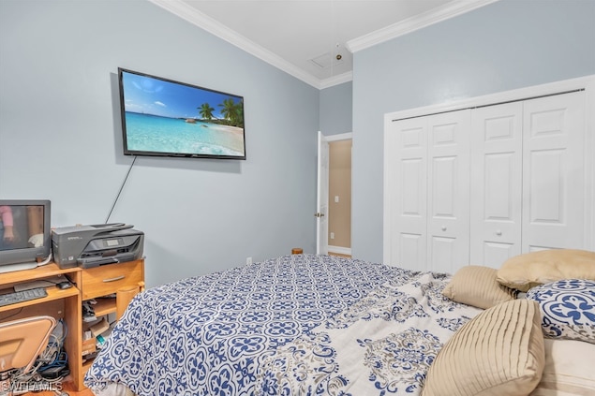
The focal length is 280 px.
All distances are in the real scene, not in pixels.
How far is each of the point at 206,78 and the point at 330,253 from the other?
403 cm

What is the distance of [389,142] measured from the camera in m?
3.24

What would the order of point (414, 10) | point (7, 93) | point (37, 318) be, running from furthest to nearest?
1. point (414, 10)
2. point (7, 93)
3. point (37, 318)

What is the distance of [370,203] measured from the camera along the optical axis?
3.41 metres

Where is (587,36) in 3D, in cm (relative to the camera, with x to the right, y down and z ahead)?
(228, -126, 222)

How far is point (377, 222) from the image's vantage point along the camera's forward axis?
336 cm

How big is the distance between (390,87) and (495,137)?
1205 millimetres

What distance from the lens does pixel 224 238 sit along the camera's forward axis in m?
3.28

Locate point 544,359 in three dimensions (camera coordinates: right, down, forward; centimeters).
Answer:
(65, 43, 75)

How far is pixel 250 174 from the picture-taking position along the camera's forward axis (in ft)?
11.7

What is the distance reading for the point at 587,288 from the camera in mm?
968

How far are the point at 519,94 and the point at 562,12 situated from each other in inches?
26.0

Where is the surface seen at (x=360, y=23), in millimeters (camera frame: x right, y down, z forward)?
(683, -1895, 3084)

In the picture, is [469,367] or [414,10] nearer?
[469,367]

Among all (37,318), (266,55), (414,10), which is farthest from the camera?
(266,55)

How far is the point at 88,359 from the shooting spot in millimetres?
1965

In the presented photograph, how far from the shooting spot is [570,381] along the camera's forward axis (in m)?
0.69

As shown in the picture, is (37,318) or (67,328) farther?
(67,328)

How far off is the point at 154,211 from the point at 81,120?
0.92 metres

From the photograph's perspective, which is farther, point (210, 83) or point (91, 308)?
point (210, 83)

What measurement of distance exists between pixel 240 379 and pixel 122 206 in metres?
2.06

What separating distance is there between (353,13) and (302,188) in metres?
2.32

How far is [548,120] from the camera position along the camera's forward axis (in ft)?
7.84
